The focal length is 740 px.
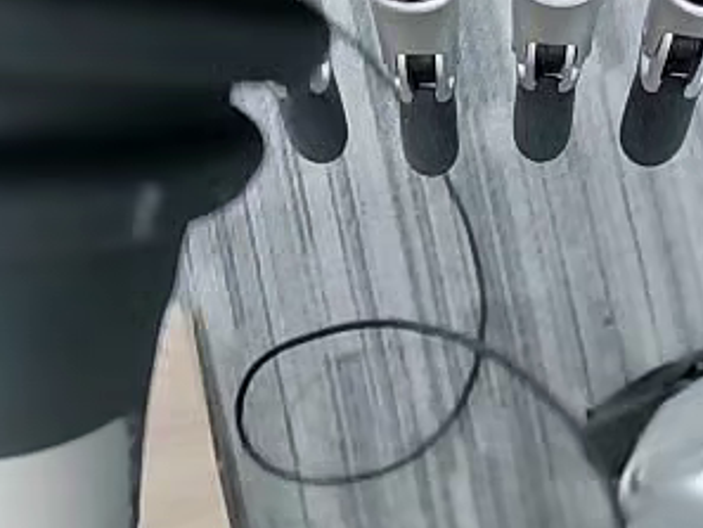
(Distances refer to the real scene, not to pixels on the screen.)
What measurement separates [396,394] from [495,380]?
8.3cm

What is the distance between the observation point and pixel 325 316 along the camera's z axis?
625 mm

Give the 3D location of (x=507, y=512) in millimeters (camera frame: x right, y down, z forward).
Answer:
(124, 198, 572)

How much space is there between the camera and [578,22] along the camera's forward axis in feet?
0.52

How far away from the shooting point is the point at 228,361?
0.64 meters

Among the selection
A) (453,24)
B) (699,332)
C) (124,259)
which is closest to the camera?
(124,259)

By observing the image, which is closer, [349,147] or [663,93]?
[663,93]

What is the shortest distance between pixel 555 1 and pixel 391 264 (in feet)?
1.56

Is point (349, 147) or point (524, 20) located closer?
point (524, 20)

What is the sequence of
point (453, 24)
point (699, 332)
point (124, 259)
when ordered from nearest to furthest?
point (124, 259) → point (453, 24) → point (699, 332)

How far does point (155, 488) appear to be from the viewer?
518 millimetres

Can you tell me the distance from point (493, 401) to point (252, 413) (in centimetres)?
20.4

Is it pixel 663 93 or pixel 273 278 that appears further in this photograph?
pixel 273 278

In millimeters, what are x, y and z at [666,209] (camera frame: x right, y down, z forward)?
(247, -43, 574)

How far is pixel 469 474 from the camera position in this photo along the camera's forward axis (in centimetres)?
58.2

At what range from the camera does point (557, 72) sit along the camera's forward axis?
176 millimetres

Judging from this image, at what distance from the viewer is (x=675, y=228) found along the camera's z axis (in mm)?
570

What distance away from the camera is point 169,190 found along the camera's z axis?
0.198 ft

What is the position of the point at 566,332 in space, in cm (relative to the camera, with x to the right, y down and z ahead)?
(17.2, 5.4, 57.9)

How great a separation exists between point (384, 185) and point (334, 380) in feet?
0.55

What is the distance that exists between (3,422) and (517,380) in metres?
0.55

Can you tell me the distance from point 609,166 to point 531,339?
151mm

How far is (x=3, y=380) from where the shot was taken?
6.0 centimetres
